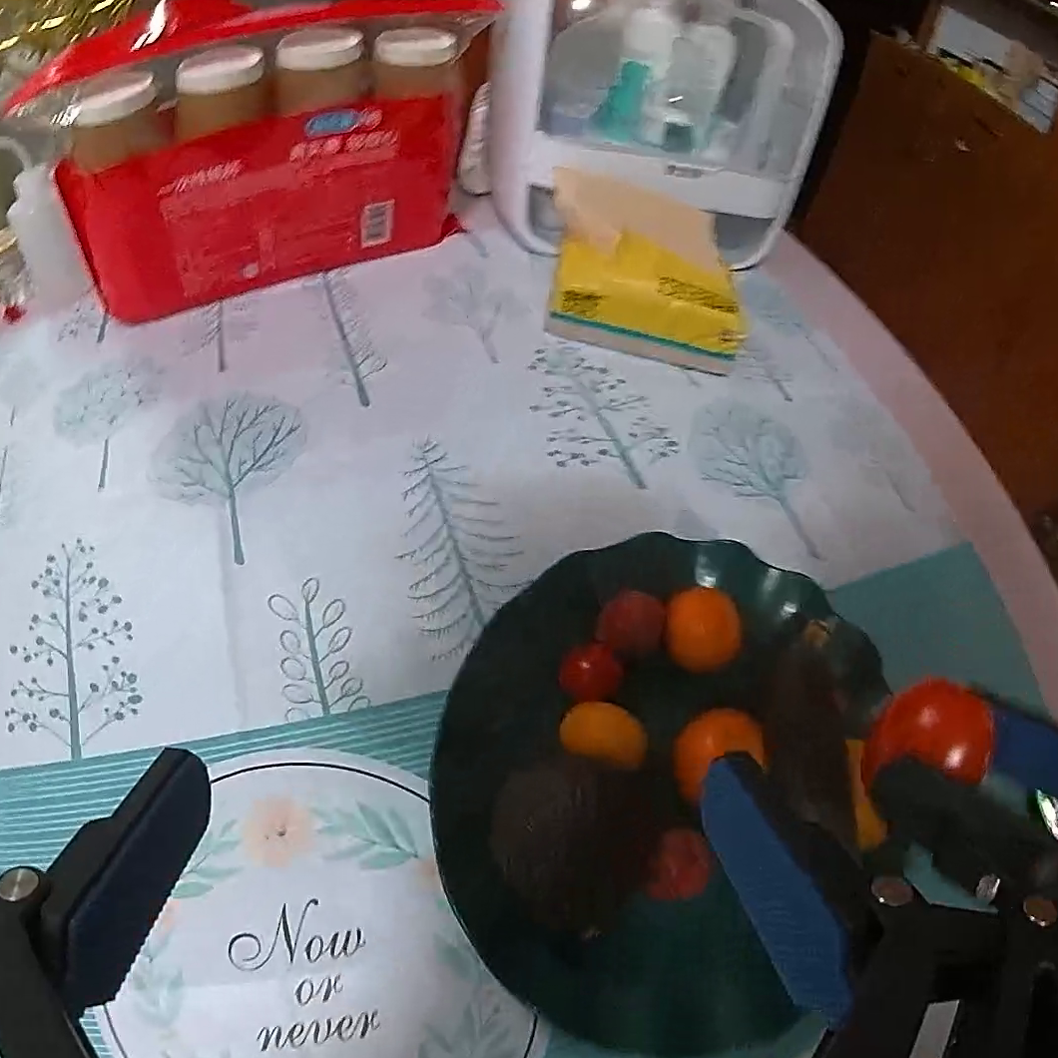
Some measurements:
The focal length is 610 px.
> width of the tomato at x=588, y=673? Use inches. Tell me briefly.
The span of the tomato at x=588, y=673 from edge to edge is 1.0 in.
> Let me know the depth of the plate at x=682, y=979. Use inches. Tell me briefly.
The plate at x=682, y=979 lies at roughly 7.9 in from the camera.
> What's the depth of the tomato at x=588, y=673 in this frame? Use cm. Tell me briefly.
The tomato at x=588, y=673 lies at roughly 25.2 cm from the camera.
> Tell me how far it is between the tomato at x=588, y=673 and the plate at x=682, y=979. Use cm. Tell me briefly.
The 3D distance between the tomato at x=588, y=673 and the plate at x=682, y=979 comes to 14.0 cm.
